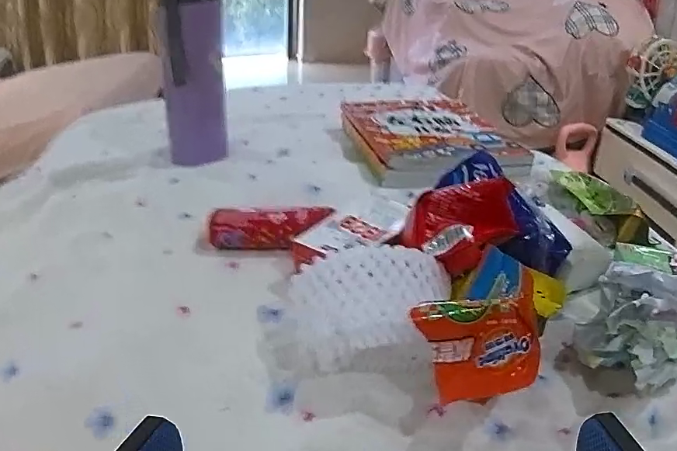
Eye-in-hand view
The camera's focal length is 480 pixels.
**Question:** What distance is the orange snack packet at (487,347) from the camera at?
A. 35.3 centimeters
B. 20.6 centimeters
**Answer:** B

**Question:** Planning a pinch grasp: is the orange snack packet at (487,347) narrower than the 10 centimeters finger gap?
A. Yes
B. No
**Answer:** A

